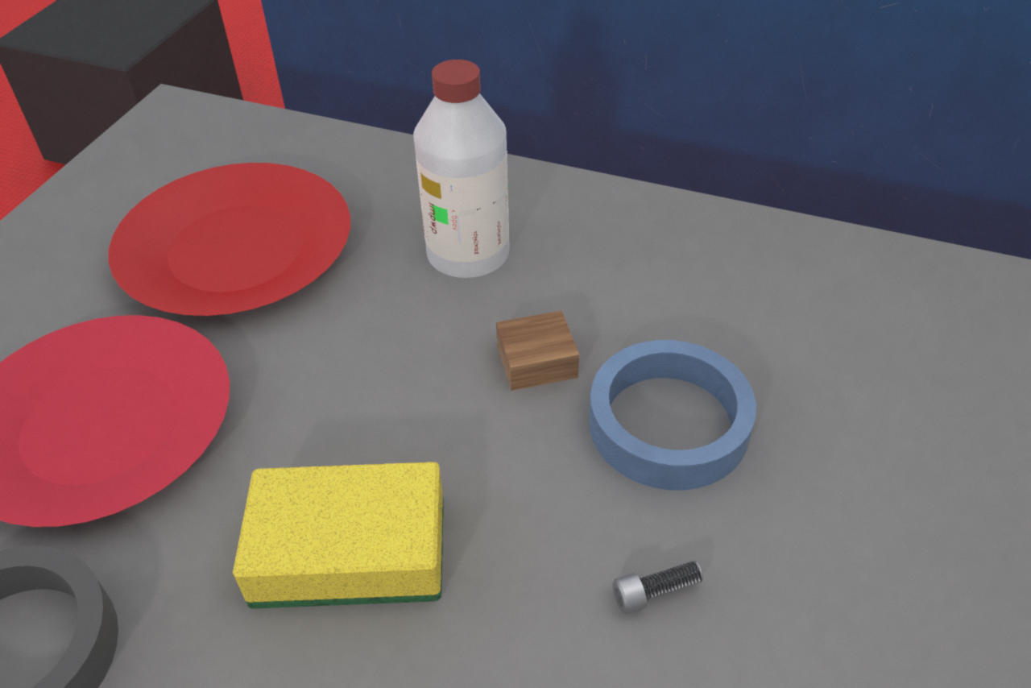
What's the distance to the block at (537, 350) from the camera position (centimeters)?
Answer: 59.0 centimetres
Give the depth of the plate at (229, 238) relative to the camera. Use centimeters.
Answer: 69.9 centimetres
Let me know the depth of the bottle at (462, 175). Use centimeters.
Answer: 60.6 centimetres
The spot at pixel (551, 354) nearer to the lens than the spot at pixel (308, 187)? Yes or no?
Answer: yes
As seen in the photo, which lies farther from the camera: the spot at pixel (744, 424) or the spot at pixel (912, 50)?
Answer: the spot at pixel (912, 50)
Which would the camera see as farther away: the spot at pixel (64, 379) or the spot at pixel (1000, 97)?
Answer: the spot at pixel (1000, 97)
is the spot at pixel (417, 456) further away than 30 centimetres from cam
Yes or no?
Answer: yes
